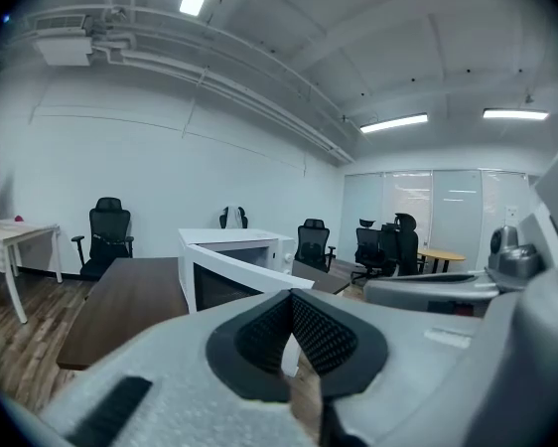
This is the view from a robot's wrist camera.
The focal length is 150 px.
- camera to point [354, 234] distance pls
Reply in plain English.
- Point [354, 234] has a depth from the camera of 3.59 meters.
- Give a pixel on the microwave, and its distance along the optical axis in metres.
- [232, 245], 0.52 meters
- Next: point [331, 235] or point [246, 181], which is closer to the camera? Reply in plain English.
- Of point [331, 235] and point [246, 181], the camera is closer to point [246, 181].
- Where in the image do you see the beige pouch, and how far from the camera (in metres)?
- This image doesn't seem to have a beige pouch in it.
